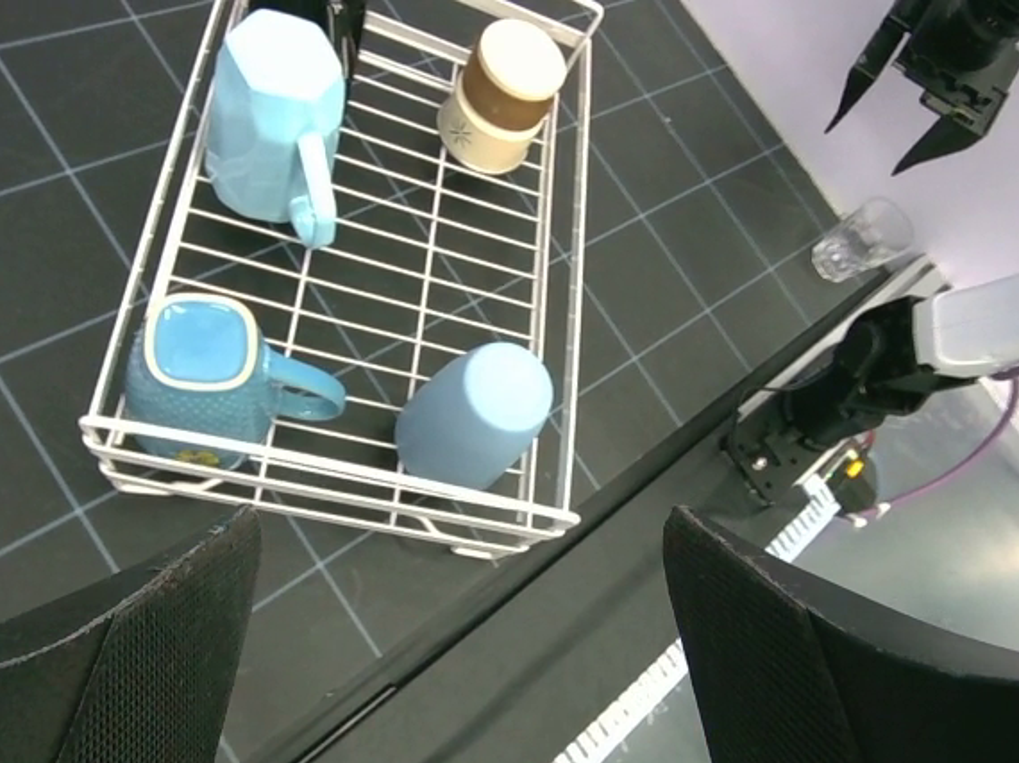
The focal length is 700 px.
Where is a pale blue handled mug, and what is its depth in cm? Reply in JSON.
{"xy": [202, 374], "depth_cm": 32.4}
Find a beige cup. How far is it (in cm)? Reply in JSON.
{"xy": [494, 115], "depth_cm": 49.9}
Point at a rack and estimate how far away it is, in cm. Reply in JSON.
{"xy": [446, 263], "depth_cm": 56.6}
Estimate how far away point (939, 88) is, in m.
0.537
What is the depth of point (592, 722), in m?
0.491
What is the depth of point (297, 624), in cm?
44.8
